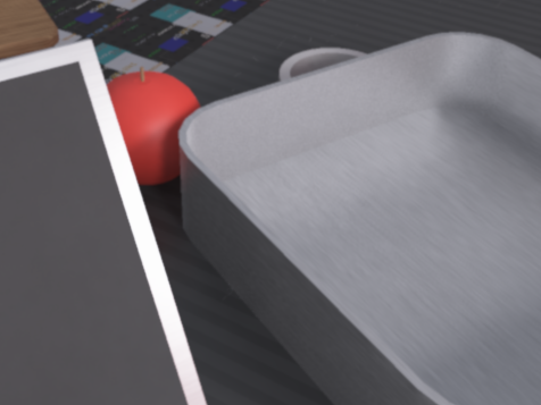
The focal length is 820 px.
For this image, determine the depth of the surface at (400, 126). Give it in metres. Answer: About 0.653 m.
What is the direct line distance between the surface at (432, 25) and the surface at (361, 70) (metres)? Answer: About 0.228 m.
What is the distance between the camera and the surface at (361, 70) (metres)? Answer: About 0.608 m.
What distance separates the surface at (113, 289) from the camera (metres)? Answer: About 0.388 m.
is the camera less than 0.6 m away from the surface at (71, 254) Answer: Yep.
